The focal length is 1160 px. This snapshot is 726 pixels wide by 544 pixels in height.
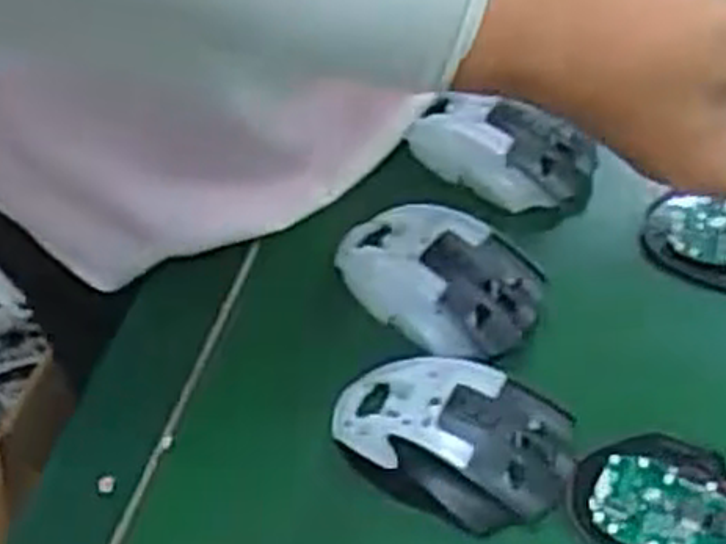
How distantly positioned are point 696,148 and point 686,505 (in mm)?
177

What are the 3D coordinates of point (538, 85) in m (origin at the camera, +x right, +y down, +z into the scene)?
(0.061, -0.065, 0.405)

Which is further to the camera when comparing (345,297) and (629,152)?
(345,297)

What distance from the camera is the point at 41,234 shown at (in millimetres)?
619

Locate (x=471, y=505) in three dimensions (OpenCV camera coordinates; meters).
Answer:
(0.049, 0.106, 0.523)

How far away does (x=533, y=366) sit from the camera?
0.599m

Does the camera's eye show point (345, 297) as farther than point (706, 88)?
Yes

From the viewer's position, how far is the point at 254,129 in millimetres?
595

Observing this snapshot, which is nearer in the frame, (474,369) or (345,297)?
(474,369)

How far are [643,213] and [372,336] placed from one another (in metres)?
0.164

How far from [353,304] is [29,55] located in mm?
209

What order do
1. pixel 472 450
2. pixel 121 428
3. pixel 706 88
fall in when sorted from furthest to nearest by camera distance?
1. pixel 121 428
2. pixel 472 450
3. pixel 706 88

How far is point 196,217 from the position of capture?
0.617 meters

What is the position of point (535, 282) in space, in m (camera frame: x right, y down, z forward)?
(0.088, 0.006, 0.589)

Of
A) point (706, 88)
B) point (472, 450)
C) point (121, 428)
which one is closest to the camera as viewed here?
point (706, 88)

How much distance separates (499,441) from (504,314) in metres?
0.082

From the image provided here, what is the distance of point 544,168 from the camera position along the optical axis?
0.637m

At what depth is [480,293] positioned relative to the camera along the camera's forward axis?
0.580m

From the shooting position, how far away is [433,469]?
1.710 feet

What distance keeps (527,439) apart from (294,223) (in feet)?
0.661

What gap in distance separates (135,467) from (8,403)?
2.151ft

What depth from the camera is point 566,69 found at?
1.288 ft

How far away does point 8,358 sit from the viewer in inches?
47.18
